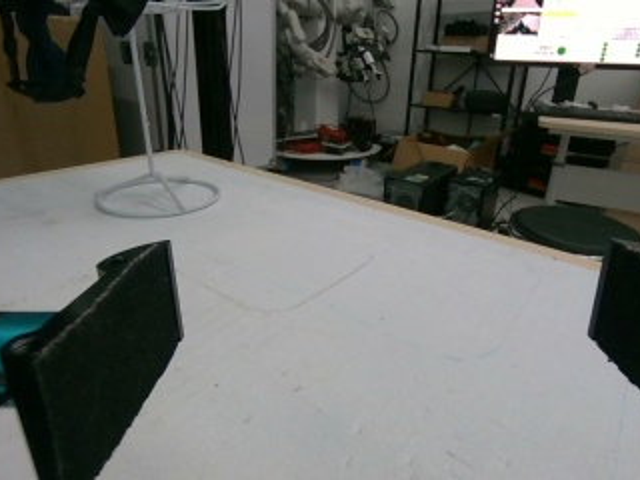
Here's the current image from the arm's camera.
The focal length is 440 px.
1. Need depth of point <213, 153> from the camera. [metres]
Approximately 1.56 meters.
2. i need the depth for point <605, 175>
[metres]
Depth: 1.59 meters.
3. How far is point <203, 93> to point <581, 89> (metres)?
Straight line: 2.35 meters.
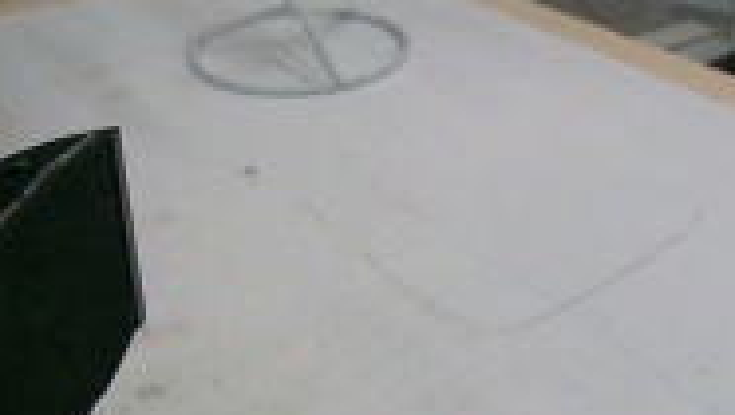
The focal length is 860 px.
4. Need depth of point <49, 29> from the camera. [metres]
Approximately 0.60 meters.
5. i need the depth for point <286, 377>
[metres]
Depth: 0.30 meters.
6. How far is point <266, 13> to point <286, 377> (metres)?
Straight line: 0.35 meters.
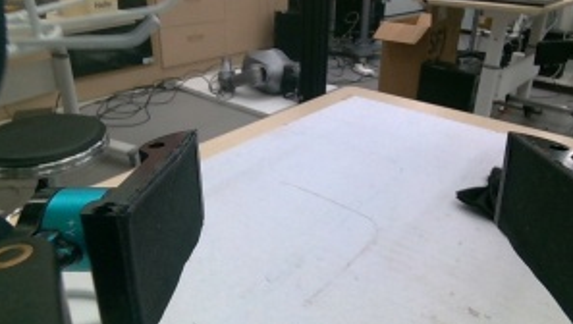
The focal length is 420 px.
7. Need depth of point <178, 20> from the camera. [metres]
Approximately 2.82 meters.
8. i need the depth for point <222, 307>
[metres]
Depth: 0.31 meters.
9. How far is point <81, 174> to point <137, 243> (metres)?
Straight line: 1.88 meters.
